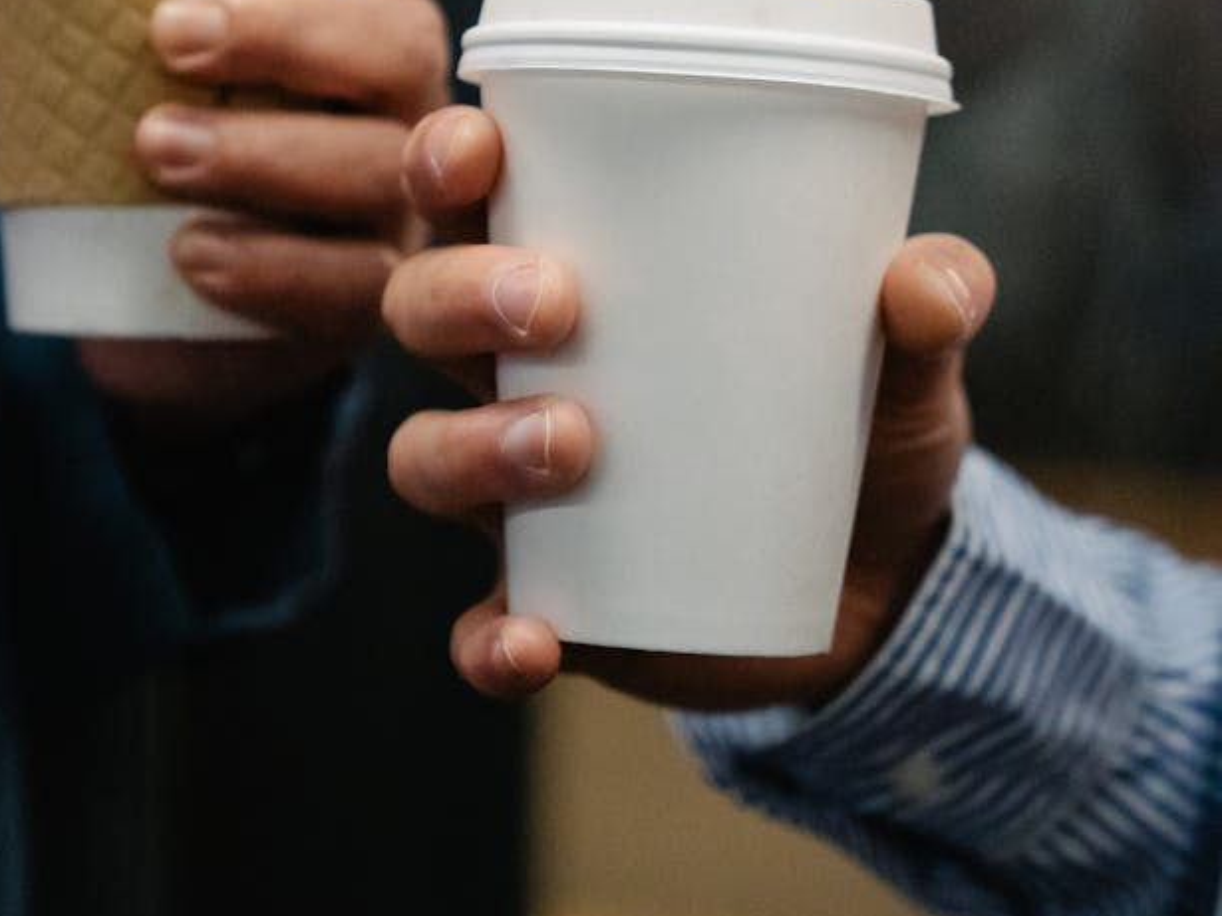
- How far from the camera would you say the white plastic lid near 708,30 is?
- ~442 millimetres
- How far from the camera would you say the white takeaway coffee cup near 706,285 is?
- ~453 millimetres
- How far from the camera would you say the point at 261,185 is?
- ~539 millimetres
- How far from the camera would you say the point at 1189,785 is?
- ~580 millimetres
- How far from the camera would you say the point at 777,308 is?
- ~455 millimetres
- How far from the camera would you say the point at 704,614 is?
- ~461 millimetres
